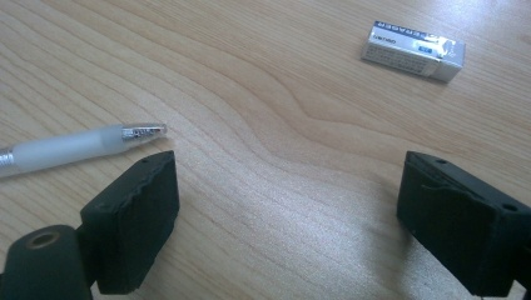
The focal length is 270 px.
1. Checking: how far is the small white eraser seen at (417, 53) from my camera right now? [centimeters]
It's about 12.4 centimeters away.
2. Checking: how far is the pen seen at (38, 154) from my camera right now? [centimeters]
It's about 10.2 centimeters away.
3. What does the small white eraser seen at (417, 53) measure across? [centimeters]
Around 1.9 centimeters across.
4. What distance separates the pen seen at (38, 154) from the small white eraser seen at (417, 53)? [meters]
Approximately 0.164 meters.
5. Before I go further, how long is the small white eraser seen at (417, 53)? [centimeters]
Around 4.3 centimeters, longest side.
